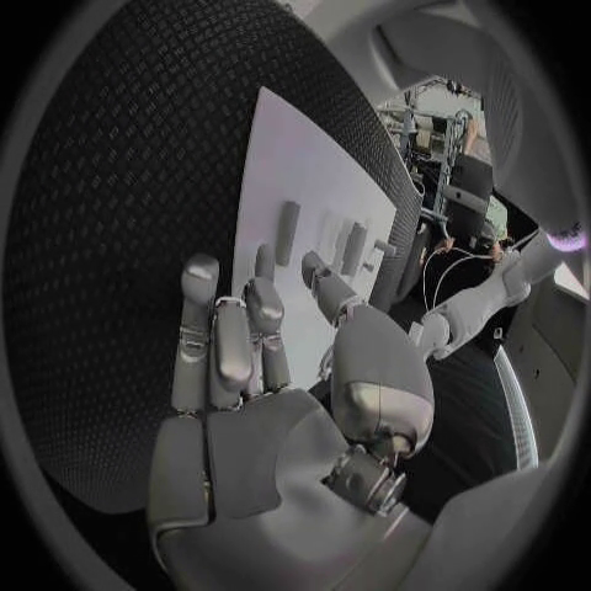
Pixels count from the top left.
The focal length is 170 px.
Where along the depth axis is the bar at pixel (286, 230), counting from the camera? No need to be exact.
14 cm
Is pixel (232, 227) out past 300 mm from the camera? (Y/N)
N
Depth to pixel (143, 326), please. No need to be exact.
10 cm
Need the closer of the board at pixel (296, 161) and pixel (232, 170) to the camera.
pixel (232, 170)
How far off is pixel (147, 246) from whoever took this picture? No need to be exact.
9 cm
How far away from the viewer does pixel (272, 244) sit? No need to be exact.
15 cm
